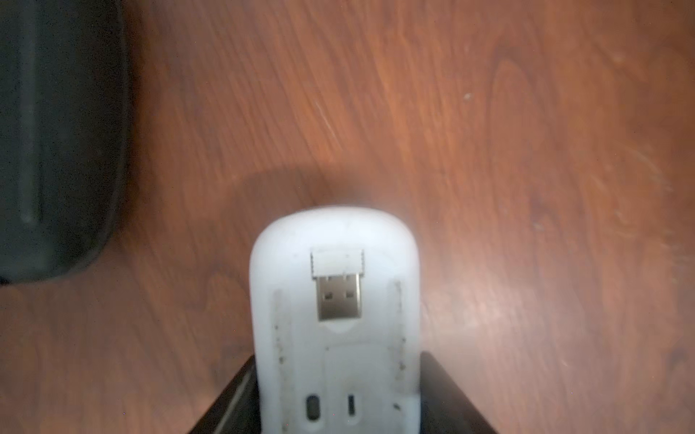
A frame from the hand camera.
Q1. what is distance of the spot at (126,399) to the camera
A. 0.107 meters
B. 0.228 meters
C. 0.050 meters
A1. A. 0.107 meters

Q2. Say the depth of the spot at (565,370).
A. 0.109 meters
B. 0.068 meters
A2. A. 0.109 meters

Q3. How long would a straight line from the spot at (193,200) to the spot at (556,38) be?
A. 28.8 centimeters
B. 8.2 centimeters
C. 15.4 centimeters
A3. C. 15.4 centimeters

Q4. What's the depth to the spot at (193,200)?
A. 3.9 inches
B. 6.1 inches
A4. A. 3.9 inches

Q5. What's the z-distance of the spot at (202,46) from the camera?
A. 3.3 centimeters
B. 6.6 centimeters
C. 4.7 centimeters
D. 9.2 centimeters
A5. D. 9.2 centimeters

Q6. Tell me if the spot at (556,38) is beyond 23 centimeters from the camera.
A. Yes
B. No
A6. B. No

